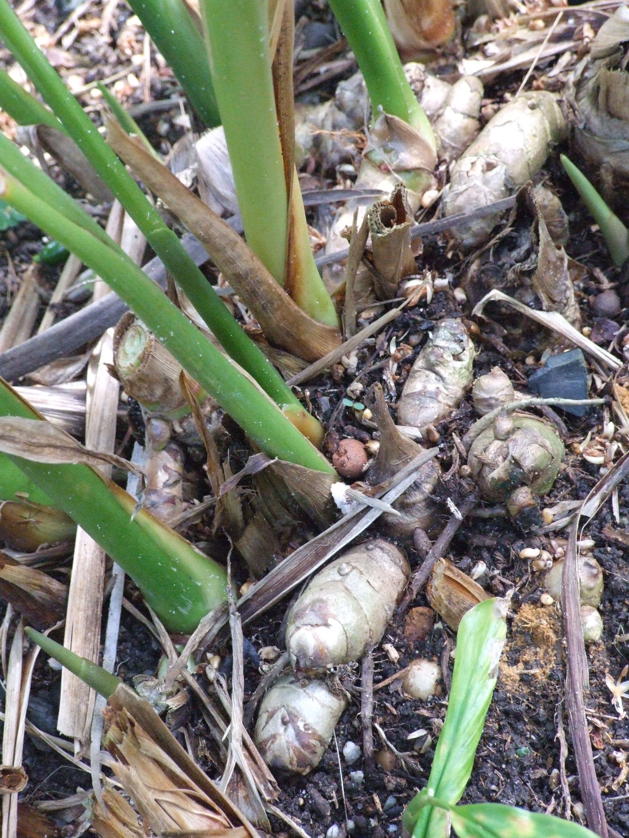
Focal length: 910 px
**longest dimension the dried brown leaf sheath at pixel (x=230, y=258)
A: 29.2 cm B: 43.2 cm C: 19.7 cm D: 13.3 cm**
D

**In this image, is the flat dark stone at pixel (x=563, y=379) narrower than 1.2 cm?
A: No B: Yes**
A

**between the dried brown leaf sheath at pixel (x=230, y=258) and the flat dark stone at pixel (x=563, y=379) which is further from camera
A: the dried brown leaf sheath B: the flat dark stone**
B

